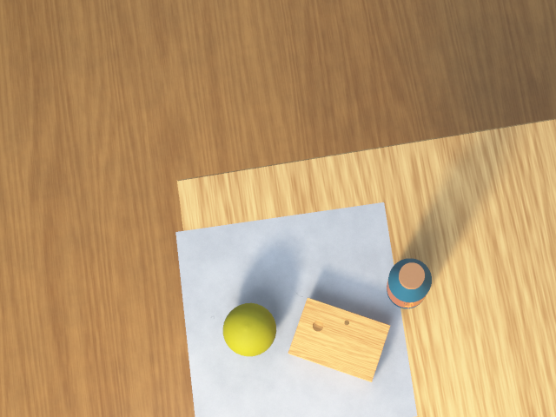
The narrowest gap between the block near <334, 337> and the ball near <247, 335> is 0.8 inches.
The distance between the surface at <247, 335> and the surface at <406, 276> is 8.3 inches.
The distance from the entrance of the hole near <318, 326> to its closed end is 0.2 inches.
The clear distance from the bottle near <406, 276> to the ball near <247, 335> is 5.8 inches.
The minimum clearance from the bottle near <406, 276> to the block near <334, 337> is 1.1 inches.
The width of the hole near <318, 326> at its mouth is 0.5 inches.
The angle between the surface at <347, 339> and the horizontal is 0 degrees.
